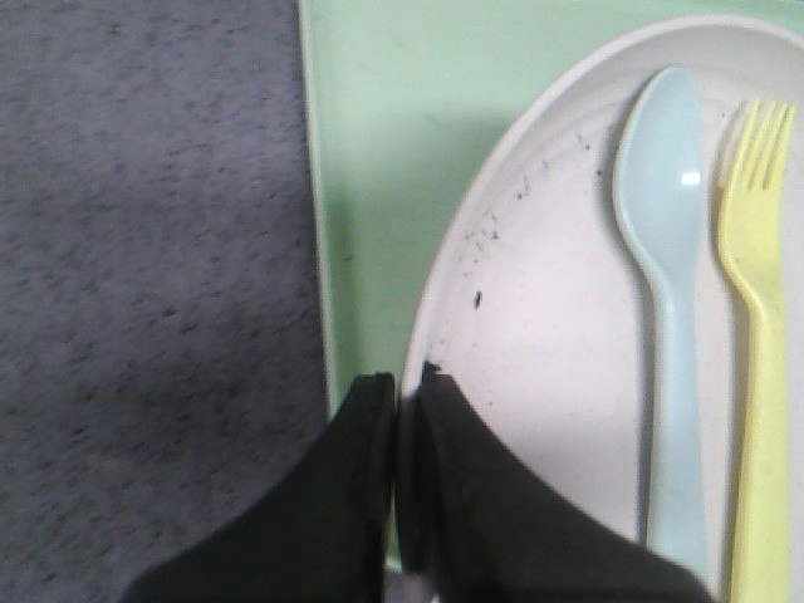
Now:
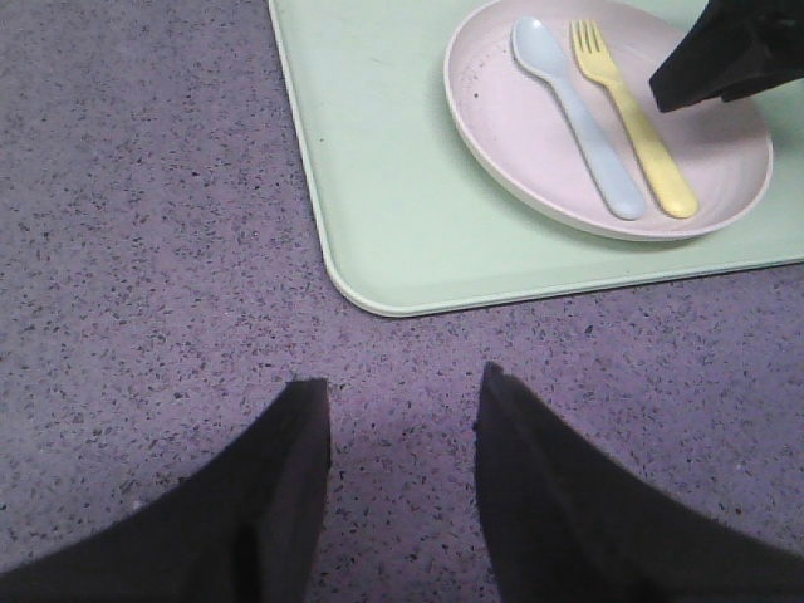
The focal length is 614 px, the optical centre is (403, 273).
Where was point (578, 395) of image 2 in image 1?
out of view
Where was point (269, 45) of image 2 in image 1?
[286, 83]
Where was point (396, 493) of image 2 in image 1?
out of view
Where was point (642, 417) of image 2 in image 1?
out of view
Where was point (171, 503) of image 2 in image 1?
on the gripper
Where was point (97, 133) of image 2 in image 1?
[28, 231]
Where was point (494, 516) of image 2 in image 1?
on the gripper
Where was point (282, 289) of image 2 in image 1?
hidden
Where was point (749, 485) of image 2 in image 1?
out of view
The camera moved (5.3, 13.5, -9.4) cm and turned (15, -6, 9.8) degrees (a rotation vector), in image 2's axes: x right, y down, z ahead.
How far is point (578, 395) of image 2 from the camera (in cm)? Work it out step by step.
Match in image 1: out of view, so can't triangulate
Depth by eye ≈ 28.8 cm
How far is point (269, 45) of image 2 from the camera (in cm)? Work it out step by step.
Match in image 1: (286, 83)
Lens distortion: small
With the camera's turn undone = (286, 83) rotated by (-15, 6, -9.8) degrees = (339, 266)
Disparity in y = 266 - 45 = 221 px
Pixels from centre = 266 - 273 = -7 px
Depth = (focal length * move down - pixels from centre * move ahead) / disparity = (614 * 13.5 - (-7) * (-9.4)) / 221 = (8289 - 65.8) / 221 = 8223.2 / 221 = 37.2 cm
